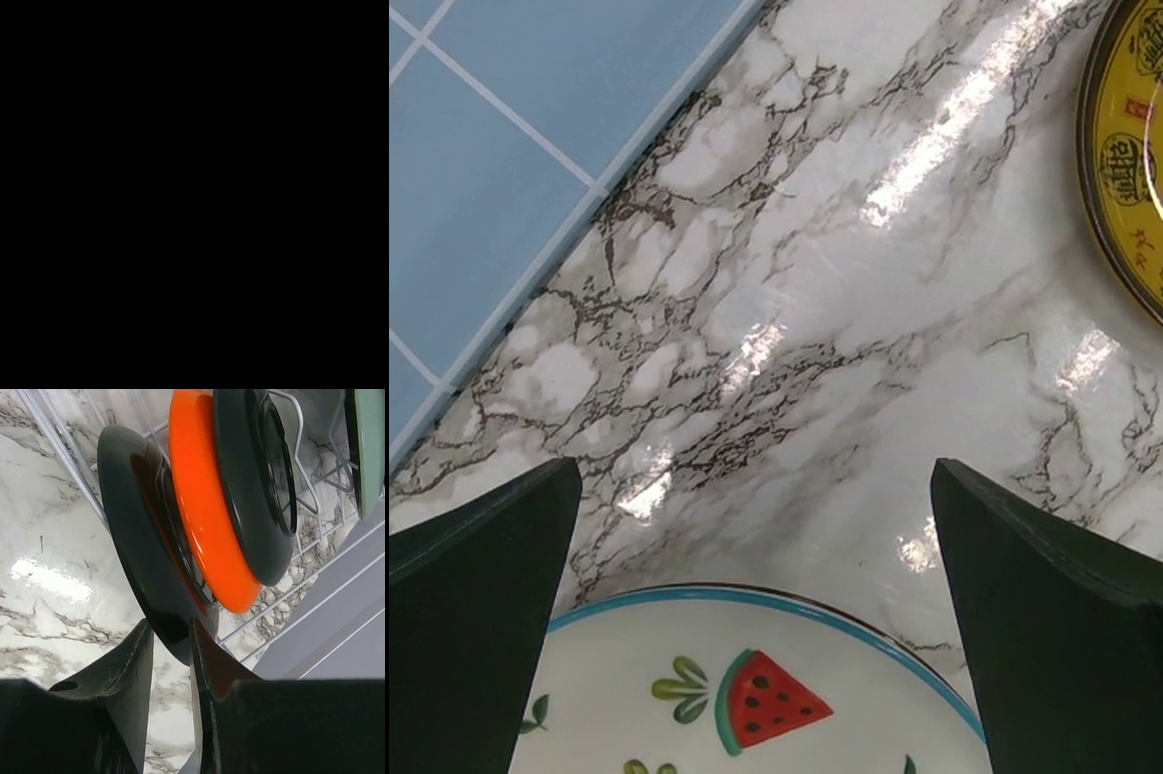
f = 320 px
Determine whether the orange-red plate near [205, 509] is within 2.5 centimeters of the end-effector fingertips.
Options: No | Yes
No
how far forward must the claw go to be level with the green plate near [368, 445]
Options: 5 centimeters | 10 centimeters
10 centimeters
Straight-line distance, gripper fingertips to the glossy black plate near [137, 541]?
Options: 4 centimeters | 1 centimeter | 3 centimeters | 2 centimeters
4 centimeters
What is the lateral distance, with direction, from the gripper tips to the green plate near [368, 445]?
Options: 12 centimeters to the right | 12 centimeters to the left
12 centimeters to the right
